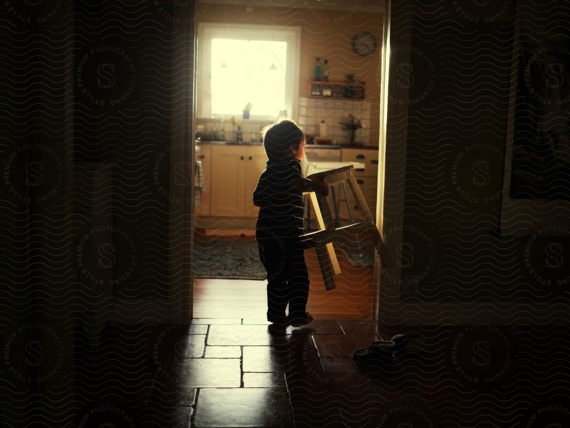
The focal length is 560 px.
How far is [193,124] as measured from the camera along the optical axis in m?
2.38

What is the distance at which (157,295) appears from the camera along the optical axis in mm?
2415

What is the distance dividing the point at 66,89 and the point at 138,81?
4.05ft

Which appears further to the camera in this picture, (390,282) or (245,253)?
(245,253)

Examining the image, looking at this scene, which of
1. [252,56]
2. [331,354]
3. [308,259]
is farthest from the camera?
[252,56]

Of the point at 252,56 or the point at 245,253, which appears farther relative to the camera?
the point at 252,56

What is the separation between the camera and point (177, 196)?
7.80 feet

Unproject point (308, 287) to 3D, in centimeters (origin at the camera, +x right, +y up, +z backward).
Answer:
(11, -34, -265)

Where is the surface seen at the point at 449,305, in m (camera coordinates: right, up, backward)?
(0.73, -0.41, -2.49)

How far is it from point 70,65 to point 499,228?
6.38ft

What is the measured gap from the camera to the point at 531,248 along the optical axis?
2510 millimetres

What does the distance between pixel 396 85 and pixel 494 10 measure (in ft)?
1.73

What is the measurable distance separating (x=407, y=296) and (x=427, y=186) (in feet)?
1.61

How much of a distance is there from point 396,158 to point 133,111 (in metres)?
1.12

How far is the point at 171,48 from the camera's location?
90.7 inches

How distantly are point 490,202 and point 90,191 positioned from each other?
5.48 feet

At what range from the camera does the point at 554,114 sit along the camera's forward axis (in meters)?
2.41

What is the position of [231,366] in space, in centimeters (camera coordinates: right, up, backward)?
(-19, -53, -197)

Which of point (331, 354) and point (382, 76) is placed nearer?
point (331, 354)

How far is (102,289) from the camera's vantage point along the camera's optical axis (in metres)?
2.28

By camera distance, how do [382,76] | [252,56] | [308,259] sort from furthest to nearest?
1. [252,56]
2. [308,259]
3. [382,76]

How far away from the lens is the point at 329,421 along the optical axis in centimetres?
161

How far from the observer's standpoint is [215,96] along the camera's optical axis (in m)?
4.94
